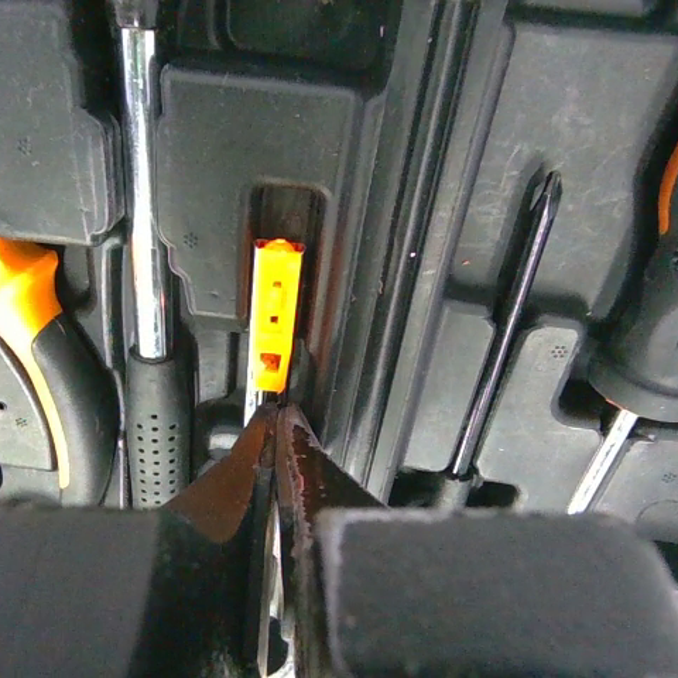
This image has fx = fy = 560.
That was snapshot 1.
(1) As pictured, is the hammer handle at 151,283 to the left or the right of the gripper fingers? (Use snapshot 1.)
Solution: left
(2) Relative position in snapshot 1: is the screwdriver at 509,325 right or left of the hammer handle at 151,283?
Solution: right
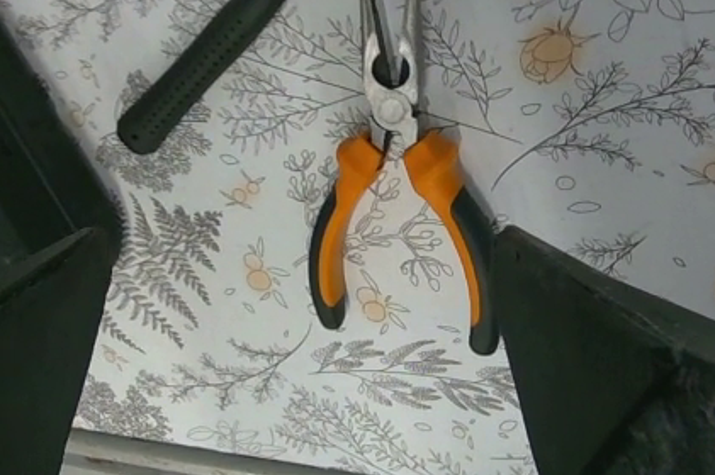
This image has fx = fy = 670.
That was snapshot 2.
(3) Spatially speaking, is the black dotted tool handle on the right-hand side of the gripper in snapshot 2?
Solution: no
